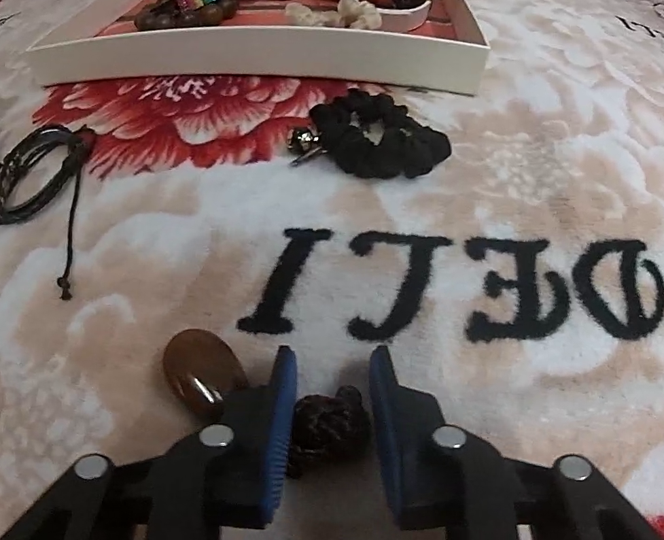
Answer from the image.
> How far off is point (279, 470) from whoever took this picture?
7.7 cm
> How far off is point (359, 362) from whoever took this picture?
12.8 cm
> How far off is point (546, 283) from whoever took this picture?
14.4 cm
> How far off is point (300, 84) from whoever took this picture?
23.7 cm
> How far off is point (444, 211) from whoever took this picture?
17.0 cm
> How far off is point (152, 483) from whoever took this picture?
6.9 cm
